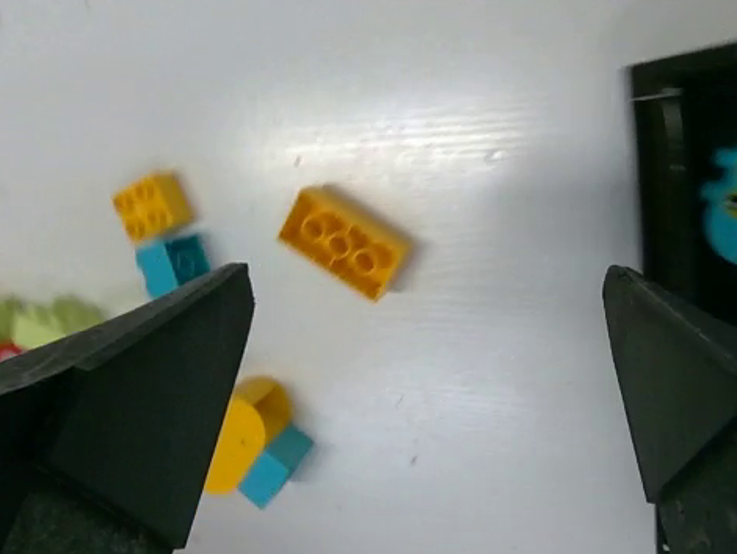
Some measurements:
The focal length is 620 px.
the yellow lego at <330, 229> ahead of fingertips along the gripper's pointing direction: 0.111 metres
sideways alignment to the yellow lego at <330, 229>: 0.056 metres to the left
